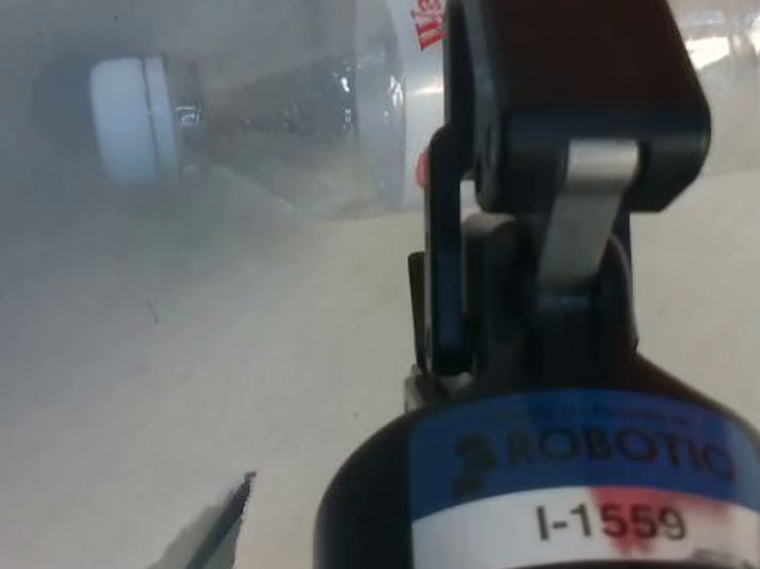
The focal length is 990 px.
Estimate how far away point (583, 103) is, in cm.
12.7
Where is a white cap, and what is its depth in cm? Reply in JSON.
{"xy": [134, 118], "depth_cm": 24.3}
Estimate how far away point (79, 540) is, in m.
0.421
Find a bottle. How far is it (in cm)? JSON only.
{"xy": [318, 108], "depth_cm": 24.4}
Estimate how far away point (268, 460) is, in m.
0.415
